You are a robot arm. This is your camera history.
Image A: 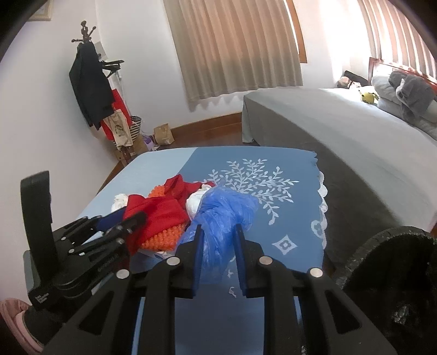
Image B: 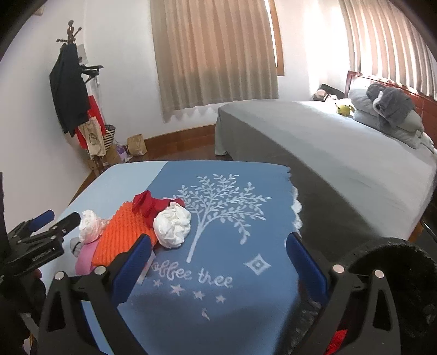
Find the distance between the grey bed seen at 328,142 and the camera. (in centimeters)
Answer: Approximately 61.3 cm.
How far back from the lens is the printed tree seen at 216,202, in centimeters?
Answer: It's 31.0 cm away.
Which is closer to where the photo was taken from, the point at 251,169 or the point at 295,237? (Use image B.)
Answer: Should be the point at 295,237.
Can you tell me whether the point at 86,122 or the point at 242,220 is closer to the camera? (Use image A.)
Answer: It's the point at 242,220.
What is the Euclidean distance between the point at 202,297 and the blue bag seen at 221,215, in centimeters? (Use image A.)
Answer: That's roughly 12.0 cm.
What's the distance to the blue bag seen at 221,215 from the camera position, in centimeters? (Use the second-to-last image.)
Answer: The depth is 13.2 cm.
